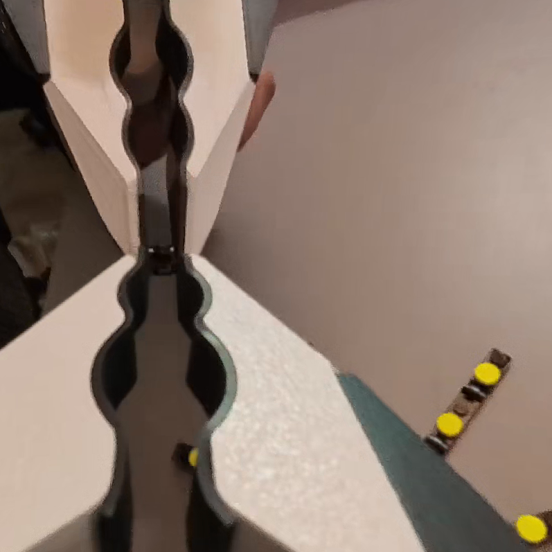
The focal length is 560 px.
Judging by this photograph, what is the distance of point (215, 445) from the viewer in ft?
0.26

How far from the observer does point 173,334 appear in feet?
0.87

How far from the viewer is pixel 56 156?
144.8cm

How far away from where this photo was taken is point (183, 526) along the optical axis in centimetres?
21.4

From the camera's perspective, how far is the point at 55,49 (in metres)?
0.16

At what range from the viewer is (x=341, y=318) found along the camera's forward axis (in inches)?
10.02

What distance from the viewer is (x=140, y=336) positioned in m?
0.27
